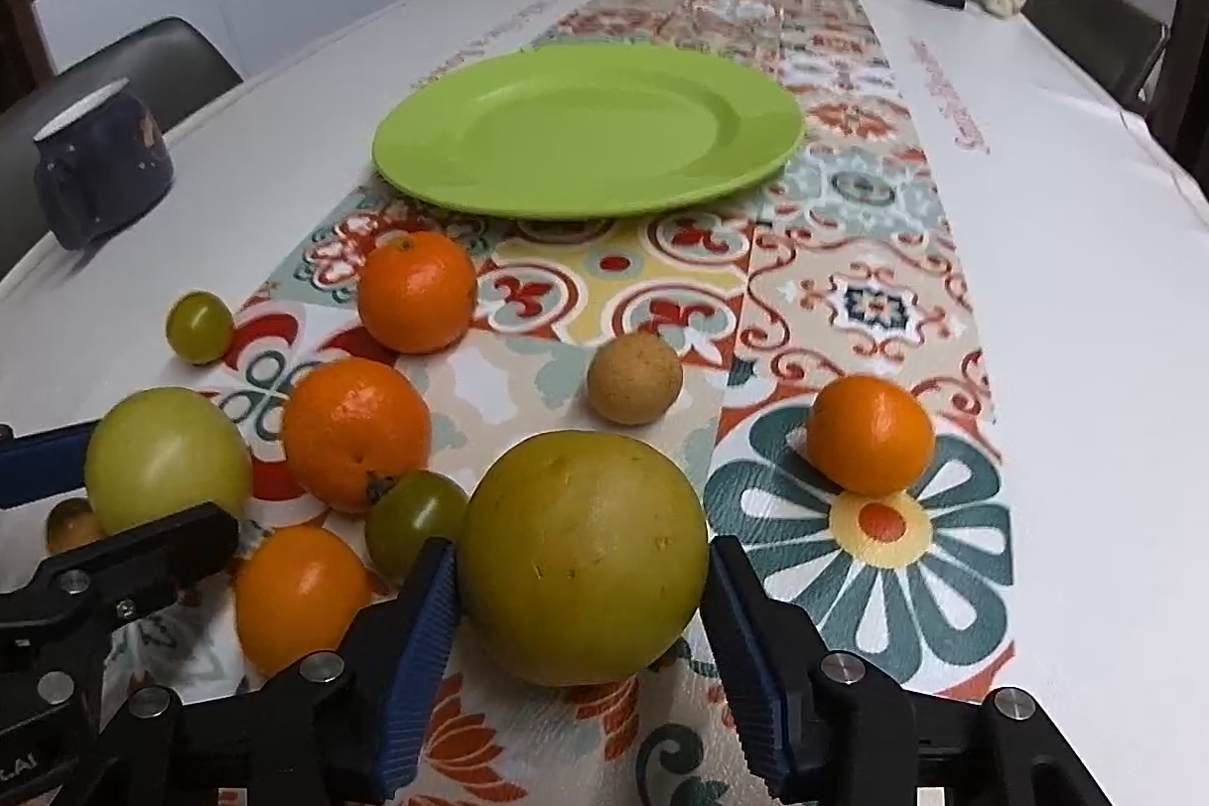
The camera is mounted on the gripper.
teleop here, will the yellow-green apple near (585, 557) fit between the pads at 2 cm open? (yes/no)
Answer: No
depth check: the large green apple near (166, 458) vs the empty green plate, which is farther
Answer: The empty green plate
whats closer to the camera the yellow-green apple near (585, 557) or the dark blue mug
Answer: The yellow-green apple
